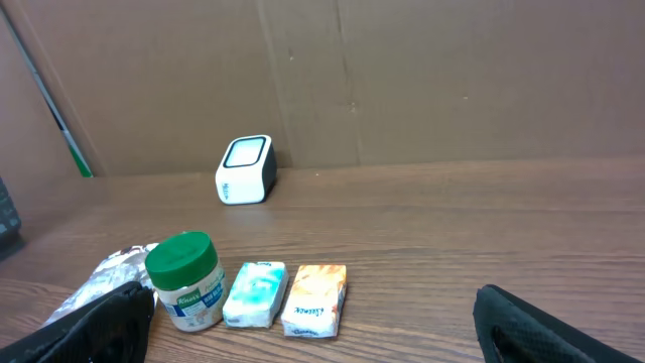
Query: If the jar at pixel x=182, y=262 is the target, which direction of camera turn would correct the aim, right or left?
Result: left
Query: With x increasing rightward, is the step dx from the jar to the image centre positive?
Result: yes
